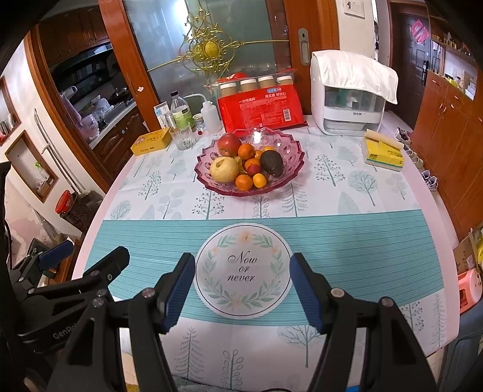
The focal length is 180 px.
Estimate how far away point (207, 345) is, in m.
0.265
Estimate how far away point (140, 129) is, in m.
1.624
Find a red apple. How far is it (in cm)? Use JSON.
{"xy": [228, 144], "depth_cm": 47.3}
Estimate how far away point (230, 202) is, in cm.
45.6
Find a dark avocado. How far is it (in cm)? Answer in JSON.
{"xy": [270, 159], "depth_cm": 43.7}
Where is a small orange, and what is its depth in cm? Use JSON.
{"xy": [245, 151], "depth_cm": 46.7}
